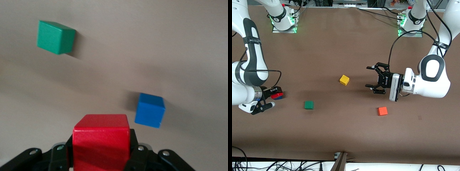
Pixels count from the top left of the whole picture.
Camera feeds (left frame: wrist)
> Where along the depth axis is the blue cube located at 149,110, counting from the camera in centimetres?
26.2
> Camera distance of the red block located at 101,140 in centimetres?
11.9
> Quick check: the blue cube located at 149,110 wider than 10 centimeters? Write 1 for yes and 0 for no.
0
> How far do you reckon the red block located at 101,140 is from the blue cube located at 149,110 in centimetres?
16.3
